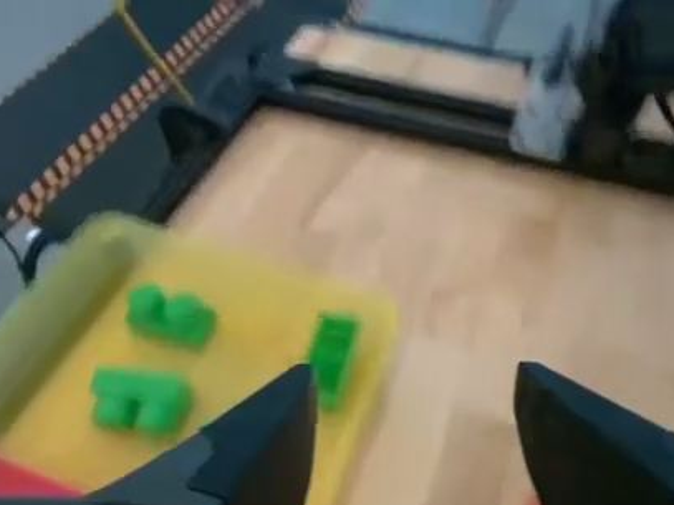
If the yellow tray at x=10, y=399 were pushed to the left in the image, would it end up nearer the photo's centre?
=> no
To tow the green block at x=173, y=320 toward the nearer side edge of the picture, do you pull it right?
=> no
